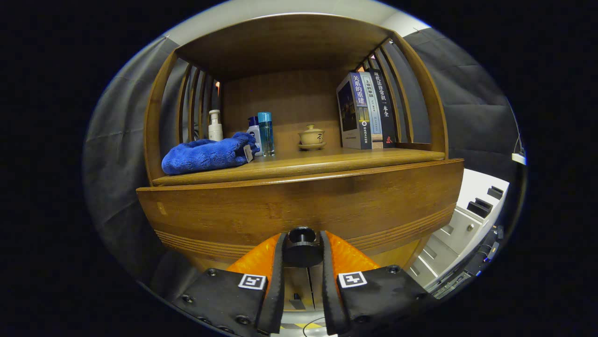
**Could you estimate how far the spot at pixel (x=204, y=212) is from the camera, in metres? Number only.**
0.147

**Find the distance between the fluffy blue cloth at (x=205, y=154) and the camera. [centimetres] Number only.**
21.3

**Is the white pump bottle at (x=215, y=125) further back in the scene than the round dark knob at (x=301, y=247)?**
yes

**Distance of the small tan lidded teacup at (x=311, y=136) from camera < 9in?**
no

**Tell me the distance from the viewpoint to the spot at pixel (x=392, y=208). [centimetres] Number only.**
16.1

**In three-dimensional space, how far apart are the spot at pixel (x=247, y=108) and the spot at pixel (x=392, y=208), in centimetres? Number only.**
58.0

